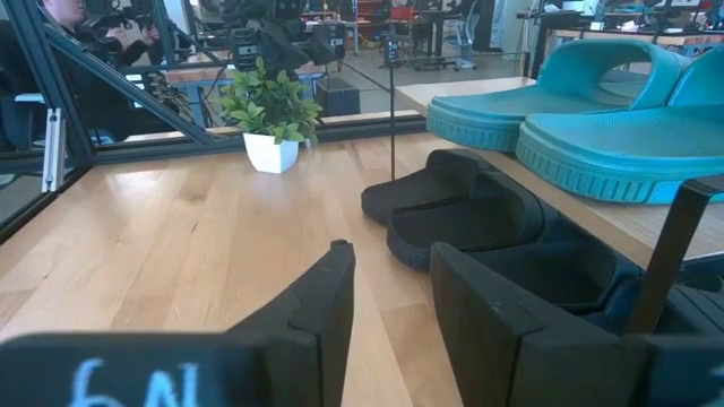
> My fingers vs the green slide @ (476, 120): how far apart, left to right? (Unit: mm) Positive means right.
65
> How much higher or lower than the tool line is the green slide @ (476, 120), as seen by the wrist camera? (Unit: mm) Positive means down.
-22
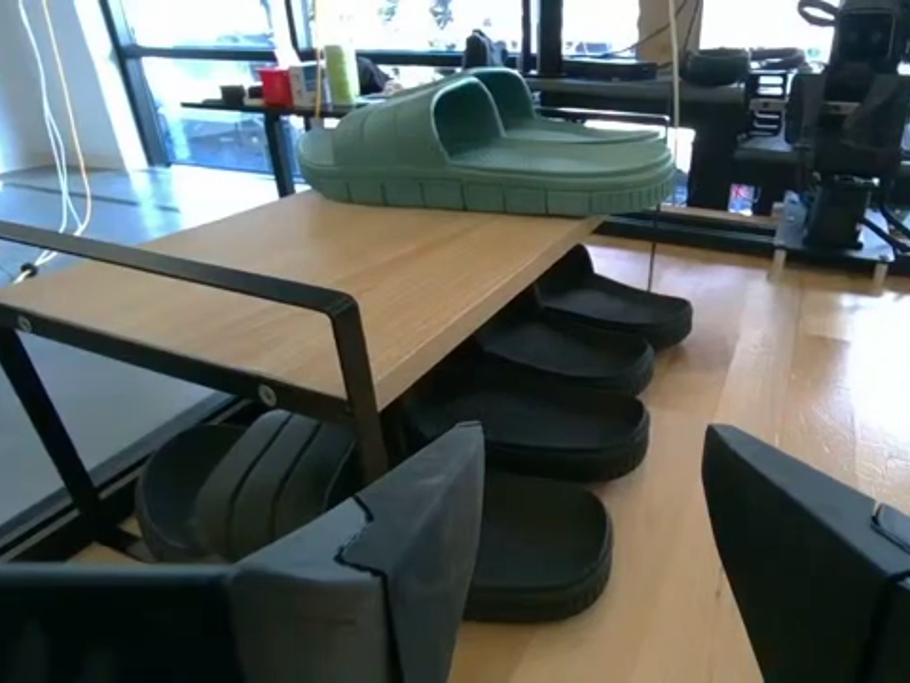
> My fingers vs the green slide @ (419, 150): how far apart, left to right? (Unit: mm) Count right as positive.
-84
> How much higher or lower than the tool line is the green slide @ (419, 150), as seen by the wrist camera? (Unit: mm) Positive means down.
-41
